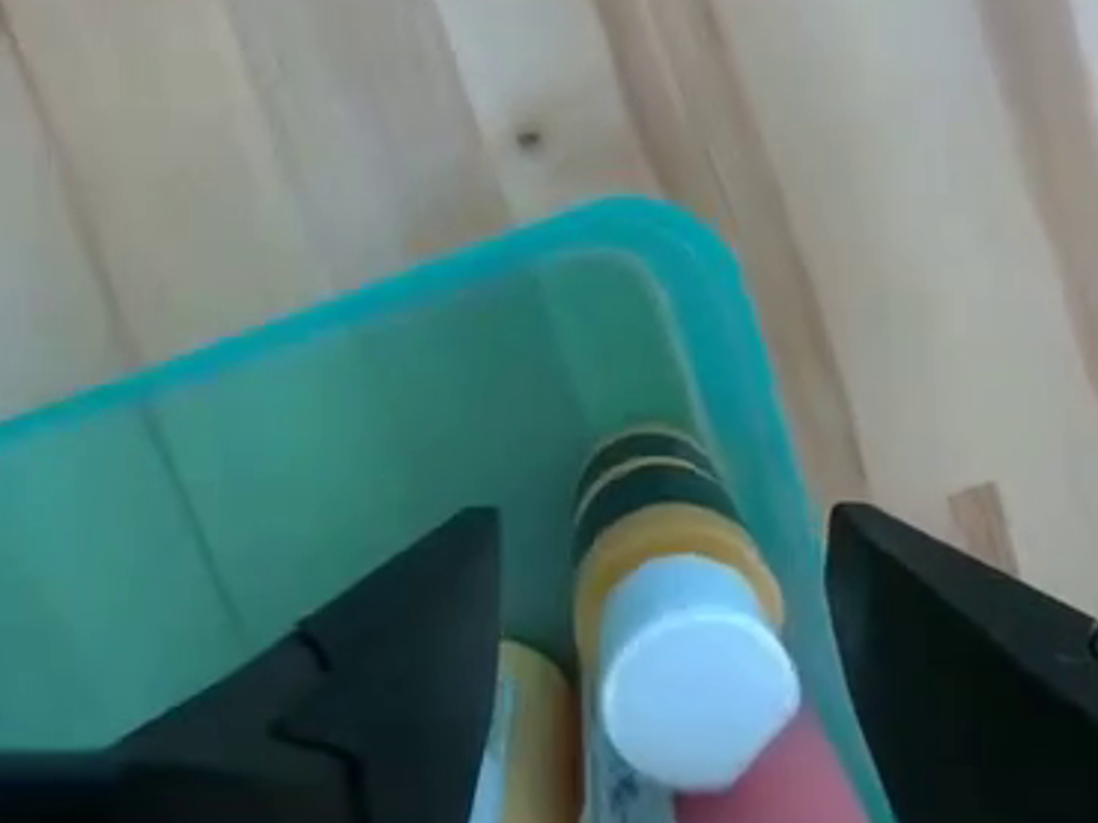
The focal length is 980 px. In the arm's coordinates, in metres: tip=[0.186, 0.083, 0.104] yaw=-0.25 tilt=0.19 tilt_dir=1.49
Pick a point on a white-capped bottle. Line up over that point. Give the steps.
White-capped bottle: pixel (672, 642)
Where the gripper would land: (660, 385)
Error right in the image ≈ -0.001 m
Error up in the image ≈ -0.019 m
Image right, in the arm's axes = (cos(yaw), sin(yaw)) = (cos(-0.25), sin(-0.25)) = (0.969, -0.247)
Image up, in the arm's axes = (-sin(yaw), cos(yaw)) = (0.247, 0.969)
Move = error right × image right + error up × image up = -0.001 × (0.969, -0.247) + (-0.019) × (0.247, 0.969) = (-0.006, -0.018) m
New position = tip + move = (0.186, 0.083) + (-0.006, -0.018) = (0.180, 0.065) m
Distance to move = √((-0.006)² + (-0.018)²) = 0.019 m
Lined up before the move (within 0.02 m)? 0.019 < 0.02, so yes
